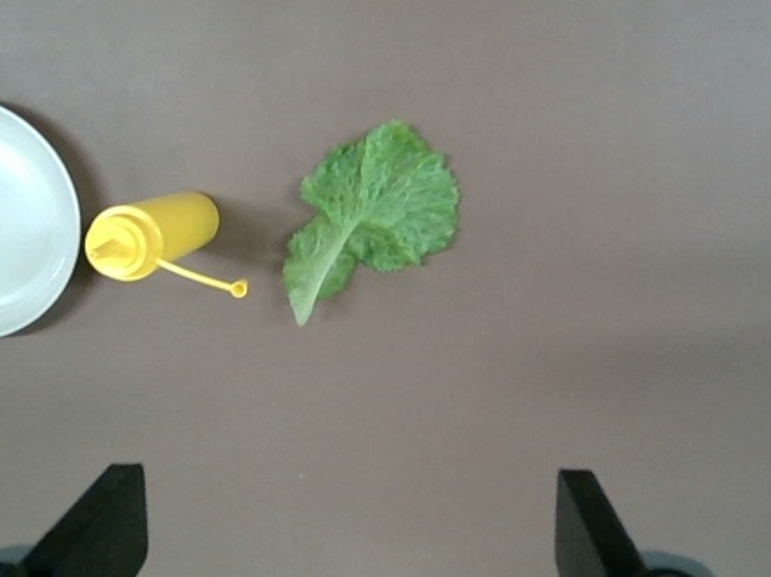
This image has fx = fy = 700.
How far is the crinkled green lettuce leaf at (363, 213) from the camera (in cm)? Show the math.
Physical size ≈ 14.6 cm
Edges: (287, 253), (450, 169)
Size in pixels = √((450 - 287)² + (253 - 169)²) = 183 px
Depth = focal length · physical size / size in pixels = 700 · 14.6 / 183 = 55.8 cm
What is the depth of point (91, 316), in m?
0.589
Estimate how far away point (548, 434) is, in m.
0.599
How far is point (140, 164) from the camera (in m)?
0.570
